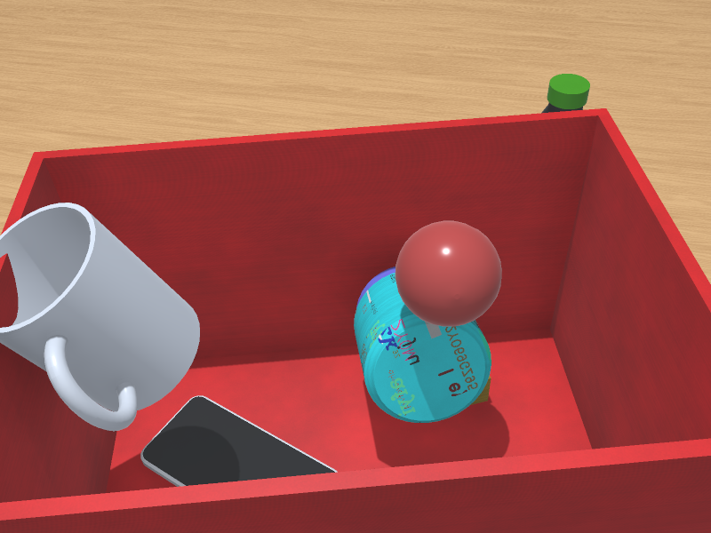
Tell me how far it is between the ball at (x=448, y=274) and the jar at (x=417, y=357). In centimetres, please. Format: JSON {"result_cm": 8.3}
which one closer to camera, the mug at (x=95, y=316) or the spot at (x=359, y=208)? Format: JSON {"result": "mug at (x=95, y=316)"}
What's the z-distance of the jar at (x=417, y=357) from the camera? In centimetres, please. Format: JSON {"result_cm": 49.0}
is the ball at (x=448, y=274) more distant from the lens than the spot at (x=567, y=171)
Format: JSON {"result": false}
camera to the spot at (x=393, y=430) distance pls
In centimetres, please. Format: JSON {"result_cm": 57.1}
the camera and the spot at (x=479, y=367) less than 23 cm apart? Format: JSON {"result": false}
